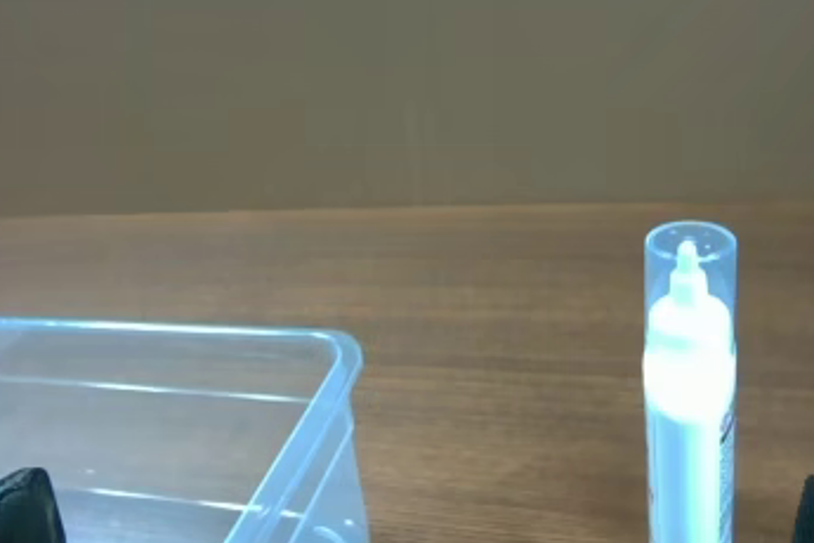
### How far forward along the approach axis does the container at pixel (185, 423) sit relative to the gripper's fingertips? Round it.
0.20 meters

### how much do we shift the wrist sideways to center the fingers on the container at pixel (185, 423)
Round it.
left 0.12 meters

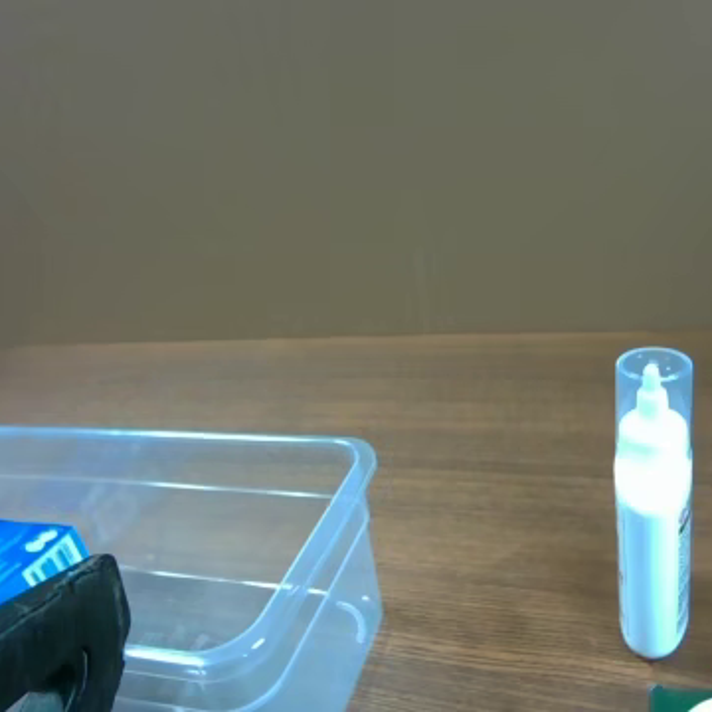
### How far forward along the approach axis does the spray bottle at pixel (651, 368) sit relative to the gripper's fingertips? Round it.
0.15 meters

### how much do we shift the wrist sideways to center the fingers on the container at pixel (226, 515)
Round it.
left 0.12 meters

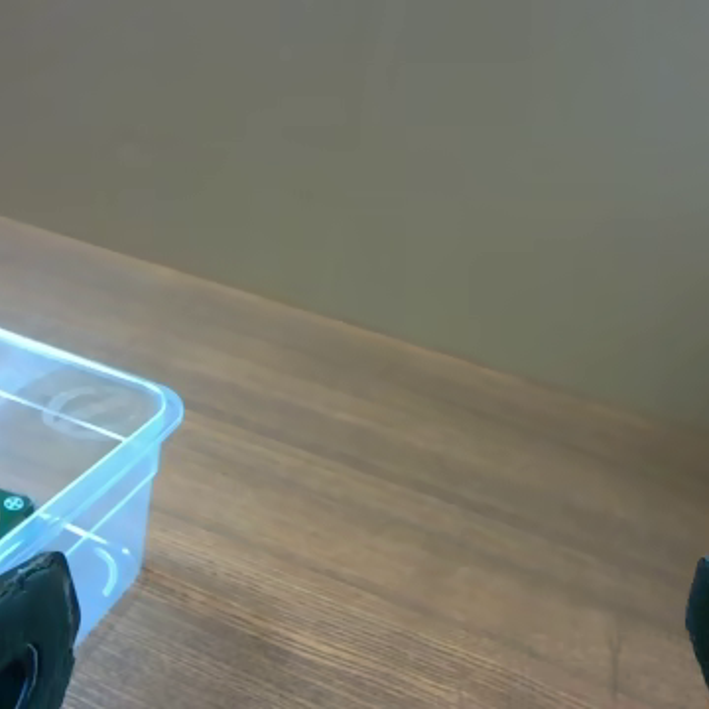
### How far forward along the approach axis does the container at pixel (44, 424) sit relative to the gripper's fingertips? Round it.
0.21 meters

### how much do we shift the wrist sideways to center the fingers on the container
Round it.
left 0.18 meters

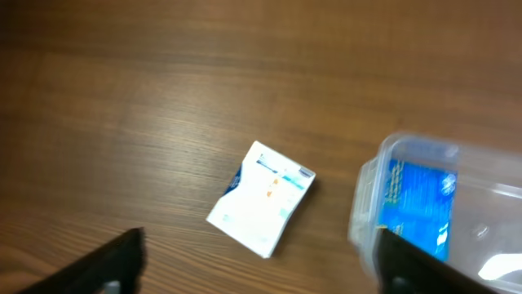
### How far forward along the approach axis does the container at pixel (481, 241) sit relative to the gripper's fingertips? Round it.
0.16 meters

### how much do we shift the wrist sideways to center the fingers on the small white box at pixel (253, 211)
Round it.
left 0.01 meters

